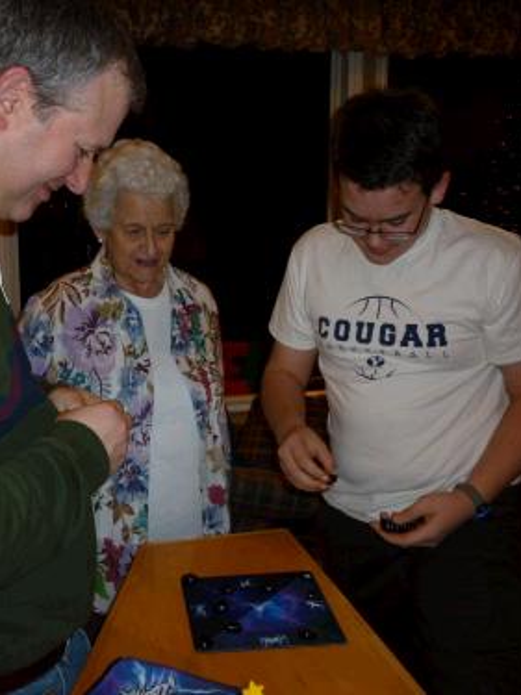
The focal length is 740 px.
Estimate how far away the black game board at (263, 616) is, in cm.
117.7
